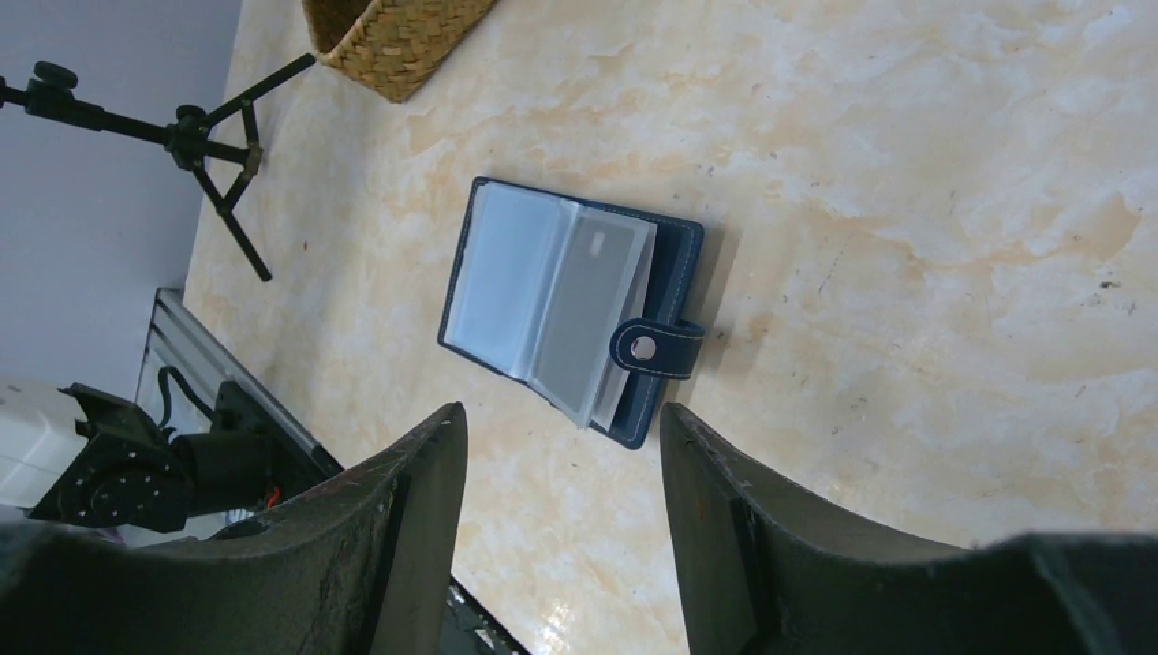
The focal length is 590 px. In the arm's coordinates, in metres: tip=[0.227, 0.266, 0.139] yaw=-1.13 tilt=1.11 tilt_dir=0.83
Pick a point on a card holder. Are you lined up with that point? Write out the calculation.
Card holder: at (653, 344)
Spot straight below the gripper: (749, 407)
Offset right in the image: about -0.027 m
Offset up in the image: about 0.026 m
Image right, in the arm's axes = (cos(yaw), sin(yaw)) = (cos(-1.13), sin(-1.13)) = (0.427, -0.904)
Image up, in the arm's axes = (-sin(yaw), cos(yaw)) = (0.904, 0.427)
Move = offset right * image right + offset up * image up = -0.027 * (0.427, -0.904) + 0.026 * (0.904, 0.427) = (0.012, 0.036) m
Goal = tip + move = (0.227, 0.266) + (0.012, 0.036) = (0.239, 0.302) m
Distance to move = sqrt(0.012^2 + 0.036^2) = 0.038 m
Lined up (within 0.02 m)? 0.038 >= 0.02, so no
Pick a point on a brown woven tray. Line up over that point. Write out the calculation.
Brown woven tray: at (384, 40)
Spot straight below the gripper: (749, 407)
Offset right in the image: about -0.194 m
Offset up in the image: about 0.212 m
Image right, in the arm's axes = (cos(yaw), sin(yaw)) = (cos(-1.13), sin(-1.13)) = (0.427, -0.904)
Image up, in the arm's axes = (-sin(yaw), cos(yaw)) = (0.904, 0.427)
Move = offset right * image right + offset up * image up = -0.194 * (0.427, -0.904) + 0.212 * (0.904, 0.427) = (0.109, 0.266) m
Goal = tip + move = (0.227, 0.266) + (0.109, 0.266) = (0.336, 0.532) m
Distance to move = sqrt(0.109^2 + 0.266^2) = 0.287 m
Already lined up (within 0.02 m)? 0.287 >= 0.02, so no
